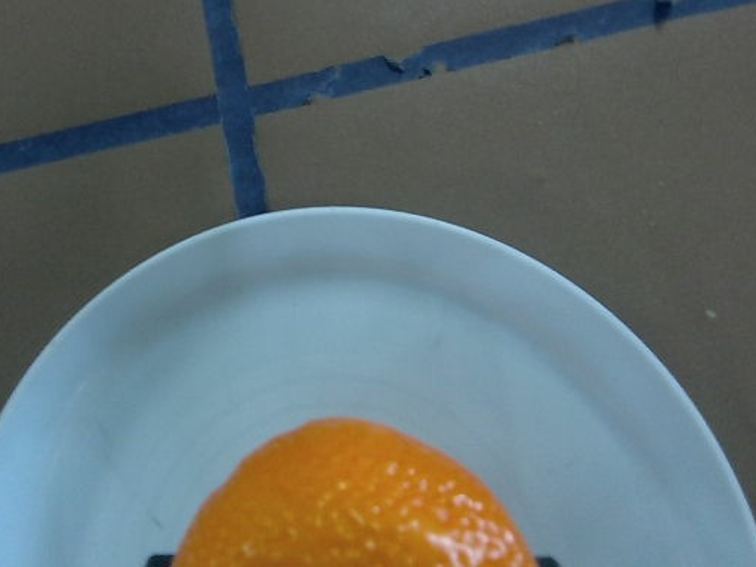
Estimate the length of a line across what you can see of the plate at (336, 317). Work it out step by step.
Actual span ≈ 16.0 cm
Opposite edges: (18, 387), (678, 387)
Apparent span = 678 - 18 = 660 px
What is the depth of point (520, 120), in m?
0.194
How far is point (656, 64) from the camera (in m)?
0.192
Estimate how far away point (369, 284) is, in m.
0.183
